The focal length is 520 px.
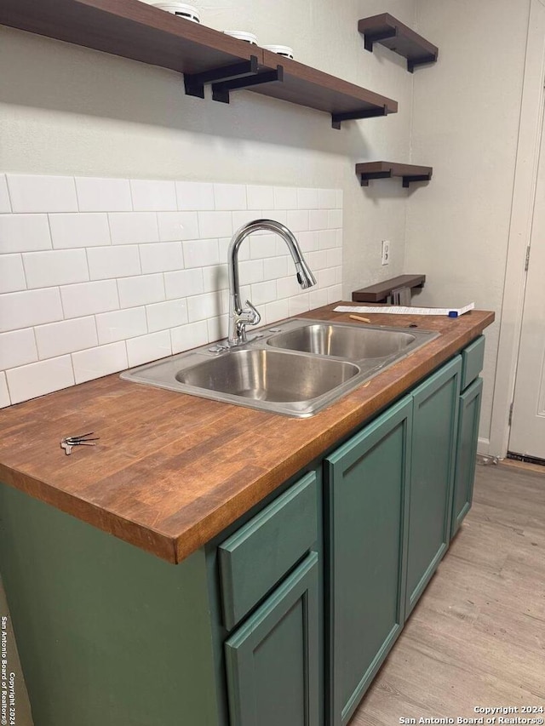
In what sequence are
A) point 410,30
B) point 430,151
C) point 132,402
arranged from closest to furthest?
point 132,402
point 410,30
point 430,151

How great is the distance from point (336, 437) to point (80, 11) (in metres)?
0.96

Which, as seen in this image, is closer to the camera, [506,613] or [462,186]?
[506,613]

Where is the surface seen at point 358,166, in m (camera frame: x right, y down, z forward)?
(0.38, -0.88, 2.32)

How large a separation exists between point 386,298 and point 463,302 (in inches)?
22.2

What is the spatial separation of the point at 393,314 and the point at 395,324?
187 mm

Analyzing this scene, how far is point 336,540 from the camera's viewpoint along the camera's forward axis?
1.09 m

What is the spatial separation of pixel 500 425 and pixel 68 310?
2.34 meters

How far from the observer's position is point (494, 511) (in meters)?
2.35

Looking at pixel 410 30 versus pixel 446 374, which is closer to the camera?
pixel 446 374

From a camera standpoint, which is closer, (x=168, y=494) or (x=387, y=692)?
(x=168, y=494)

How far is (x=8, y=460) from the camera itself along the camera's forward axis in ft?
2.93

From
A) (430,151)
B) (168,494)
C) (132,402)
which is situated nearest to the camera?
(168,494)

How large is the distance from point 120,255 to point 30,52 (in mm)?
467

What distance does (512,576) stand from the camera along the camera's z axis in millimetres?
1929

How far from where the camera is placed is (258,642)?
86 cm

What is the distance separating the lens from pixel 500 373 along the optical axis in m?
2.73

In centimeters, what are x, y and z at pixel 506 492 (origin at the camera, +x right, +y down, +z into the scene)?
(112, 62, 250)

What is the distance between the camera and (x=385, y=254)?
2693 mm

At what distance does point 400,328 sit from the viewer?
5.77ft

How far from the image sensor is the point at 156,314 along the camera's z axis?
147cm

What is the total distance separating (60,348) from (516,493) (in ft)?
7.18

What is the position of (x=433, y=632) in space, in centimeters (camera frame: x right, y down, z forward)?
(52, 88, 169)
